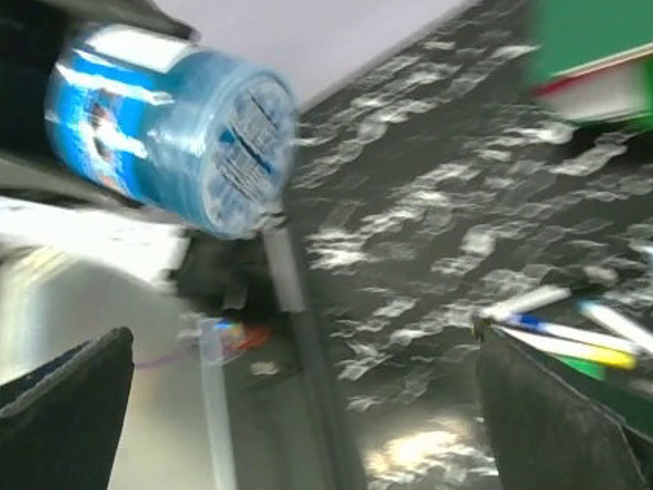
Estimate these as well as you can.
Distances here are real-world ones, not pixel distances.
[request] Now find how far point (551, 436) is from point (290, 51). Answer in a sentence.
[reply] It comes to 778 millimeters.
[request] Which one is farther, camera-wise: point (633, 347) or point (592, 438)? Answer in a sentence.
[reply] Point (633, 347) is the farther one.
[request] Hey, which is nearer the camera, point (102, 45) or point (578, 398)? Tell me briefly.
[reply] Point (578, 398), I think.
